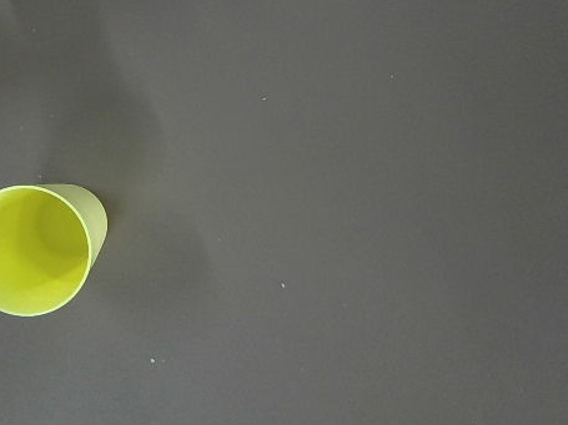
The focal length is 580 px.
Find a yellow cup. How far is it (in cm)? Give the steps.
Position in the image: (31, 239)
Edge pixels: (33, 186), (33, 314)
Size in the image = 314 − 186 = 128 px
Actual size ≈ 8.3 cm
Depth = focal length × actual size / size in the image = 580 × 8.3 / 128 = 37.6 cm
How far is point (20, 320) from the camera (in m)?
0.413
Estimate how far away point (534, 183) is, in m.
0.404
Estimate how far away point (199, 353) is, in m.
0.413
